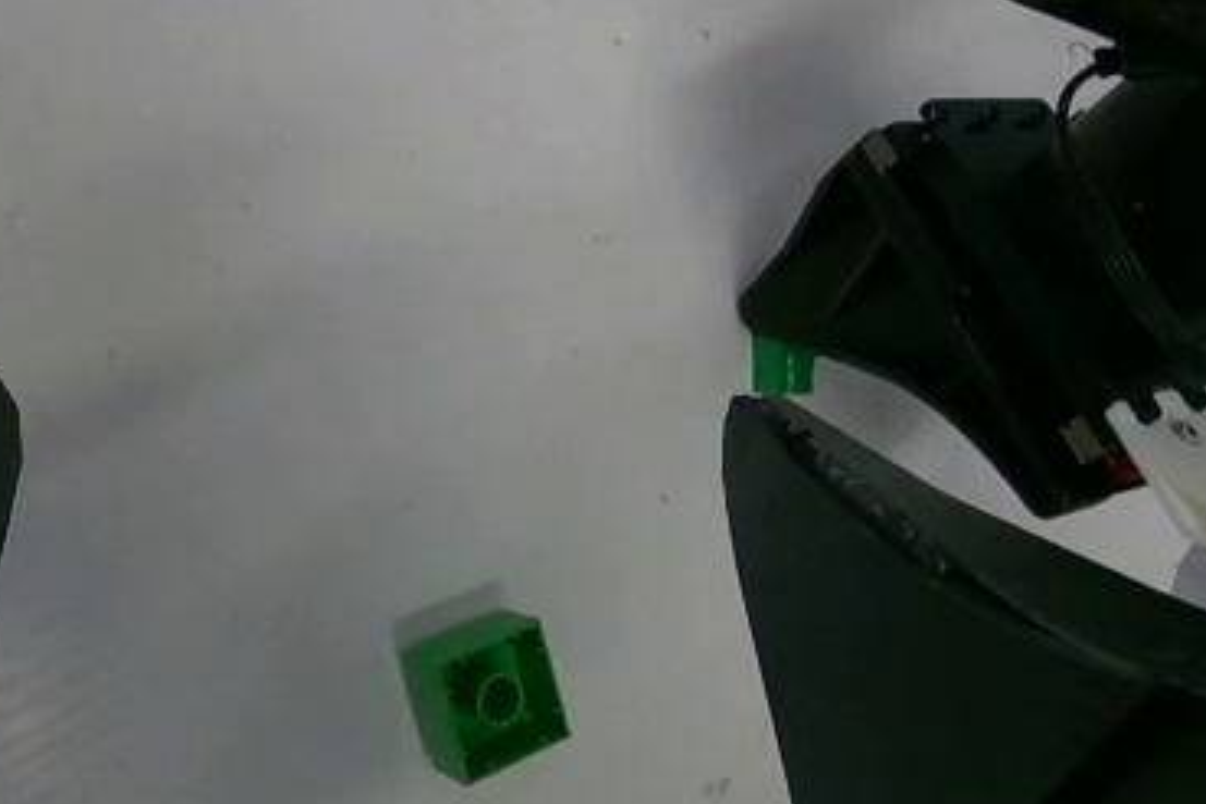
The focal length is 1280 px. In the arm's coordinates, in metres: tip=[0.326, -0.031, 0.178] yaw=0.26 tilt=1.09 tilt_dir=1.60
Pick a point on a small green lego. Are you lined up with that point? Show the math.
Small green lego: pixel (482, 687)
Spot straight below the gripper: (105, 439)
Offset right in the picture: about 0.092 m
Offset up in the picture: about -0.059 m
Picture right, in the arm's axes = (cos(yaw), sin(yaw)) = (cos(0.26), sin(0.26)) = (0.966, 0.257)
Picture up, in the arm's axes = (-sin(yaw), cos(yaw)) = (-0.257, 0.966)
Move = offset right * picture right + offset up * picture up = 0.092 * (0.966, 0.257) + (-0.059) * (-0.257, 0.966) = (0.104, -0.033) m
Target = tip + move = (0.326, -0.031) + (0.104, -0.033) = (0.430, -0.064) m
Distance to move = sqrt(0.104^2 + (-0.033)^2) = 0.109 m
Lined up (within 0.02 m)? 0.109 >= 0.02, so no
